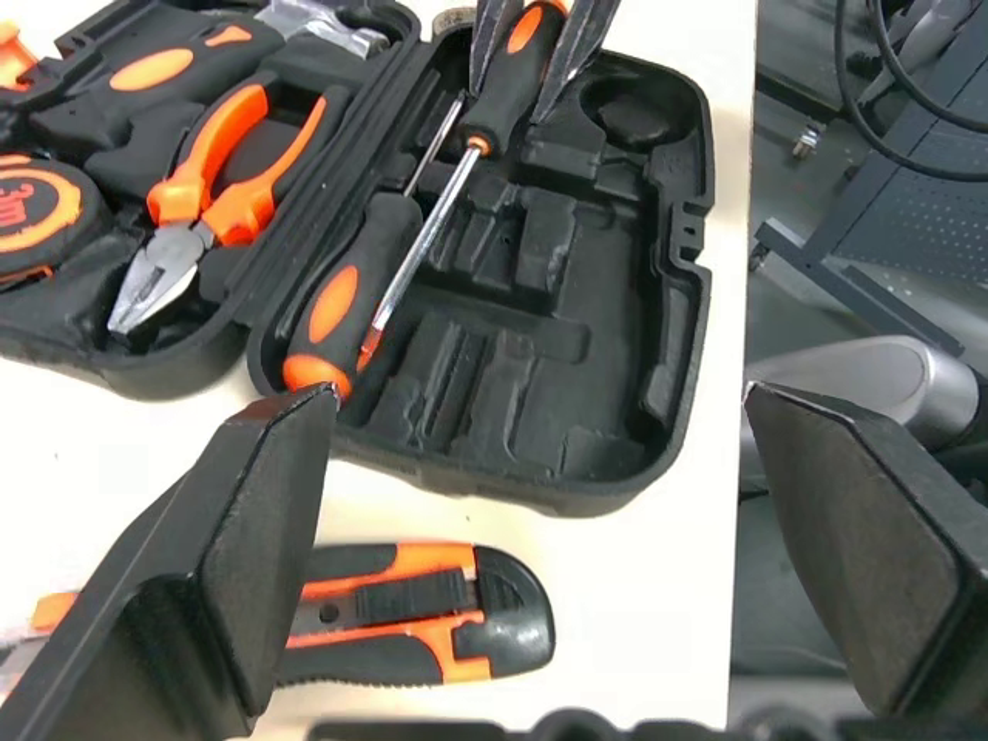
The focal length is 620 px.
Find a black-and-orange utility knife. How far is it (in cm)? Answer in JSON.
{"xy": [395, 613], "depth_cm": 16.2}
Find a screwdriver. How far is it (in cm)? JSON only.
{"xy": [324, 351], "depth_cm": 18.6}
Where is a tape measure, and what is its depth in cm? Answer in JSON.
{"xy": [53, 209], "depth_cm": 21.0}
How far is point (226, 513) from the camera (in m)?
0.064
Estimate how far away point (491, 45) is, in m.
0.252
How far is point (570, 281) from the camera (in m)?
0.248
